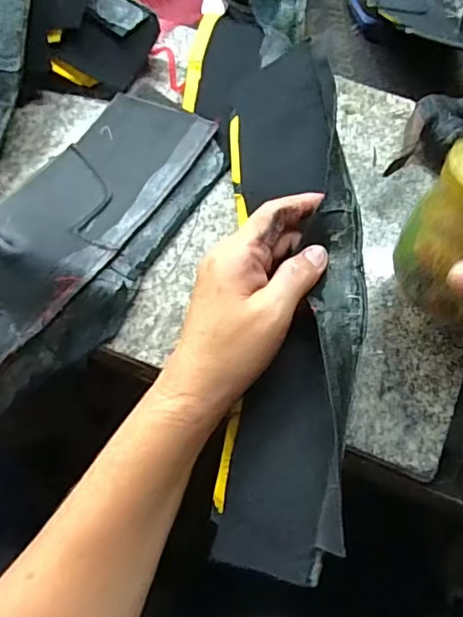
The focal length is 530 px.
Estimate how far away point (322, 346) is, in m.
0.304
